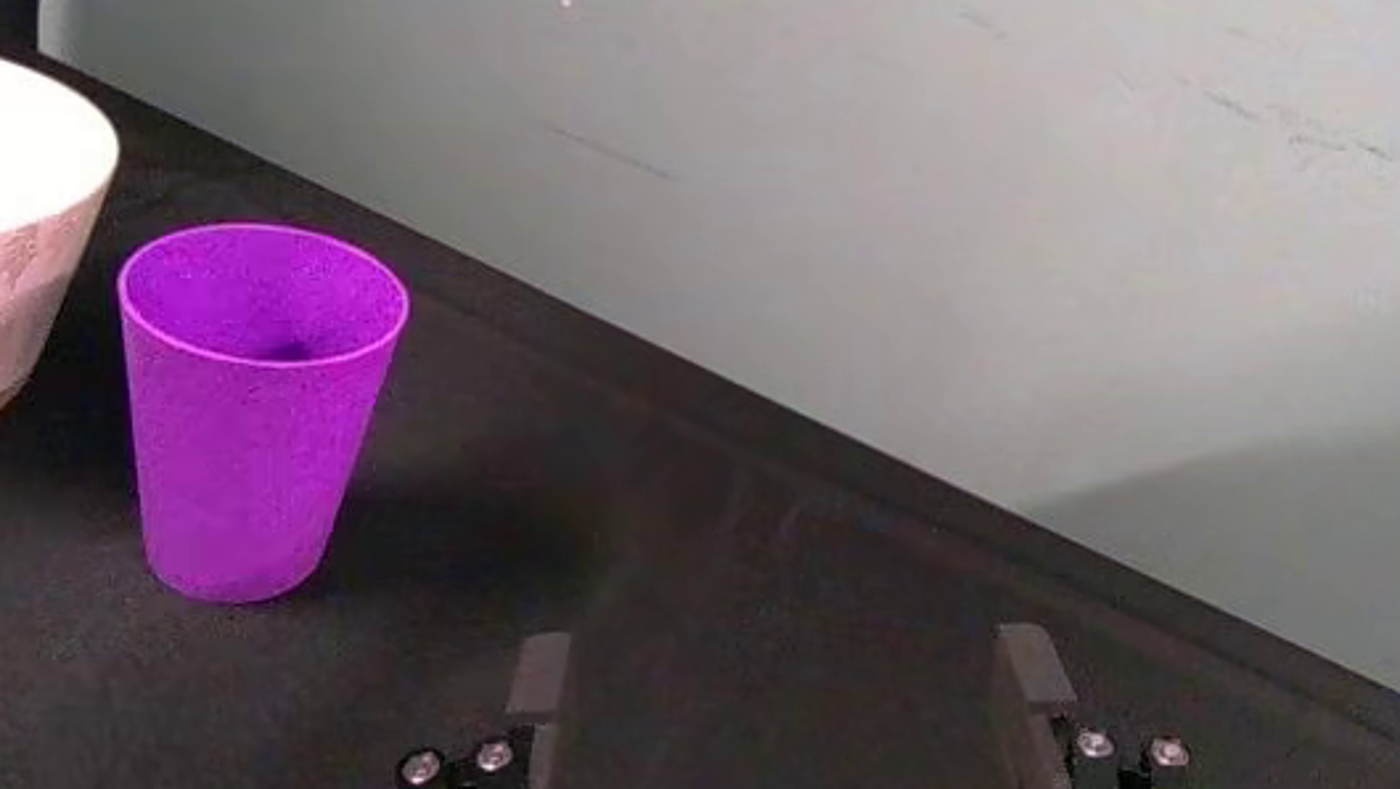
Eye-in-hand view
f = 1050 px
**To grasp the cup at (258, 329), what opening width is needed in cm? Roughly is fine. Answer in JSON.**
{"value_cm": 5}

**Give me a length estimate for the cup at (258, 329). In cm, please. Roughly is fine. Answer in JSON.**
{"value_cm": 10}

